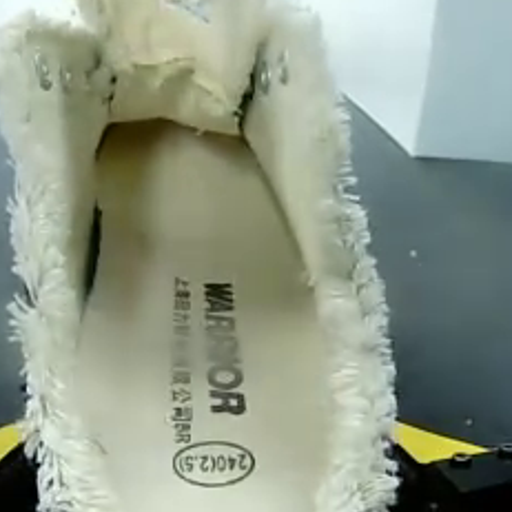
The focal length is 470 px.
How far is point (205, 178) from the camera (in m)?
0.157
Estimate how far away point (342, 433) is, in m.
0.082
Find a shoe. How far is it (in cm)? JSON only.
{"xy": [200, 311], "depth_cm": 12.7}
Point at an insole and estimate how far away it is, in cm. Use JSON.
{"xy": [200, 377], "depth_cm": 11.3}
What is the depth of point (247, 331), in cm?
12.2
